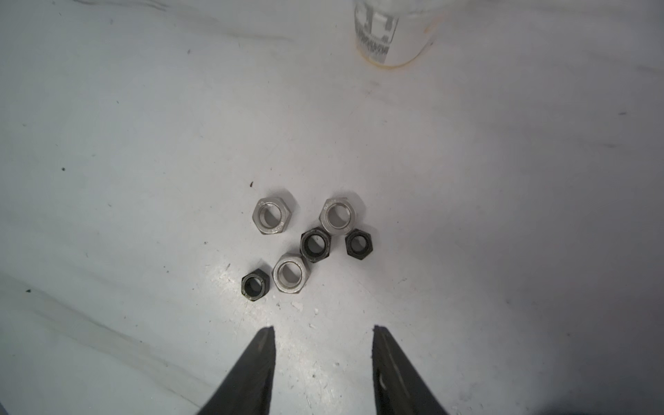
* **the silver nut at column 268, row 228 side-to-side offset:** 1.6 inches to the left
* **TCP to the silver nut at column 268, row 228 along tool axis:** 3.0 inches
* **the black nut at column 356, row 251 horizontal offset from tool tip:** 0.7 inches to the right
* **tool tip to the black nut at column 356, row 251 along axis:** 2.6 inches
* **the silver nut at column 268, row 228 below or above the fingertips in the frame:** above
